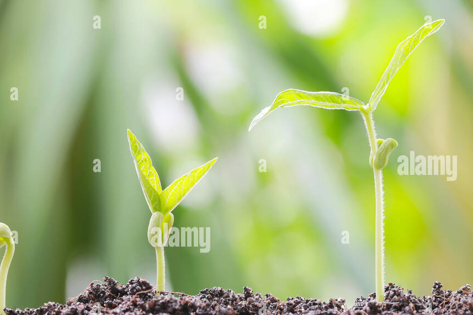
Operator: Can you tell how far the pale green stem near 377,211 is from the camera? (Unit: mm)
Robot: 193 millimeters
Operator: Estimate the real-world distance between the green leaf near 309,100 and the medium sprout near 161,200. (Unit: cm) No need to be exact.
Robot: 5 centimeters
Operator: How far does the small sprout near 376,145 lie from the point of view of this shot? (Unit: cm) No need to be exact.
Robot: 19 centimeters
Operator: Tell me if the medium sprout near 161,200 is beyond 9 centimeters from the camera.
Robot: yes
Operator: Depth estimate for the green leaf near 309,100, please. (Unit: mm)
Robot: 183 millimeters
